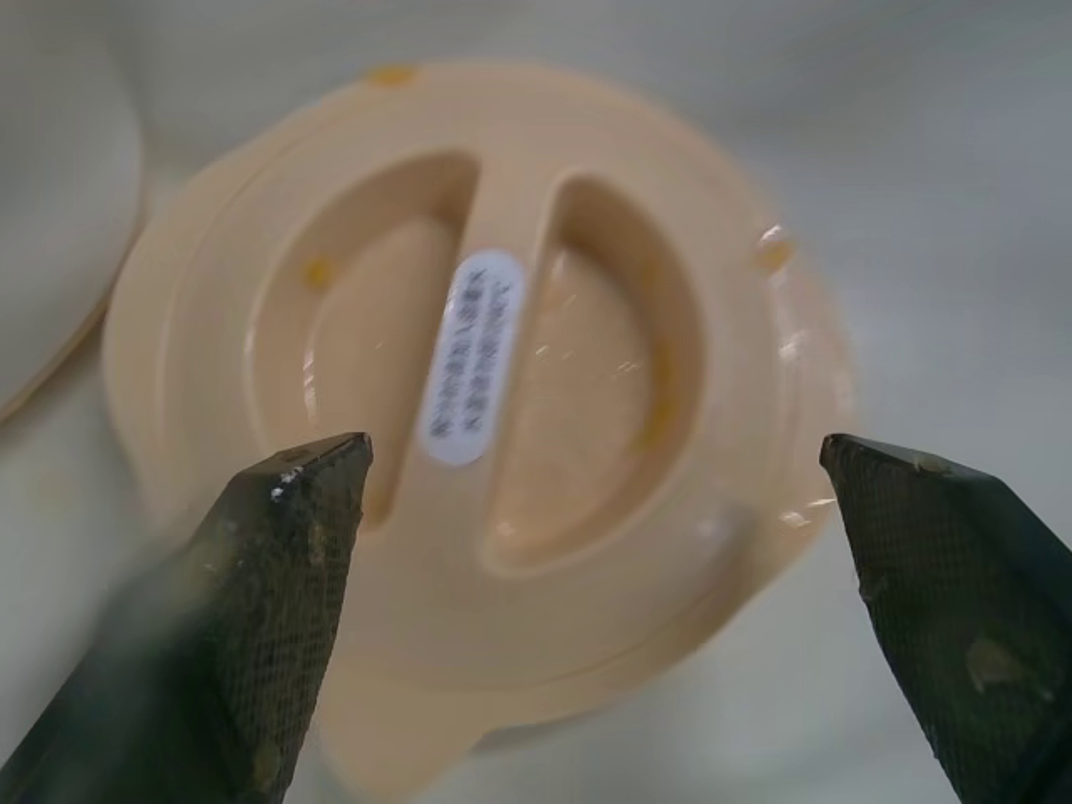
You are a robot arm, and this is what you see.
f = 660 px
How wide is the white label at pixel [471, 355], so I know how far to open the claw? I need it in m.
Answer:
0.013 m or so.
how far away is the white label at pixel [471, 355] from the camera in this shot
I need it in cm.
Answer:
Roughly 11.3 cm from the viewpoint.
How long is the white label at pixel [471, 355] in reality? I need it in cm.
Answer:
4.0 cm.
